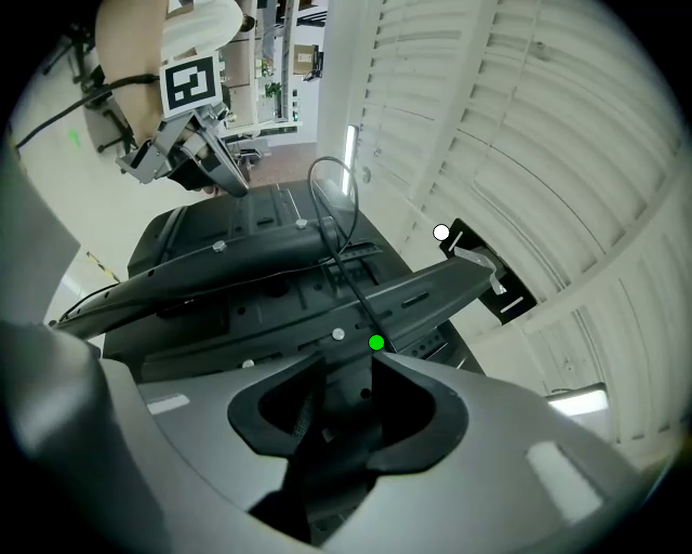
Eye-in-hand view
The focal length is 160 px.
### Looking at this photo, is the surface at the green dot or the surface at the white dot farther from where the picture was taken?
The surface at the white dot.

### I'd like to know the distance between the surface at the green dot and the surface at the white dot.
1.74 meters.

